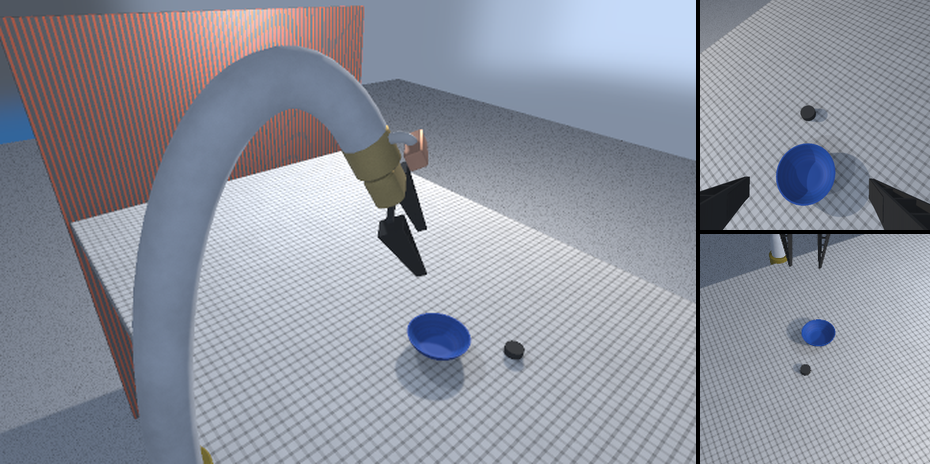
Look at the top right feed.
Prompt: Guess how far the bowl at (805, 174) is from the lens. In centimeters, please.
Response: roughly 42.3 centimeters

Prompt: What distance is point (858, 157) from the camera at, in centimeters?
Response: roughly 42.0 centimeters

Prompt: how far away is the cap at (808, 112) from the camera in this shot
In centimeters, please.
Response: roughly 47.9 centimeters

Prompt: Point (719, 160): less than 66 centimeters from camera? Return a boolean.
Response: true

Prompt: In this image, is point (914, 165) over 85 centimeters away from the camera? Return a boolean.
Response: false

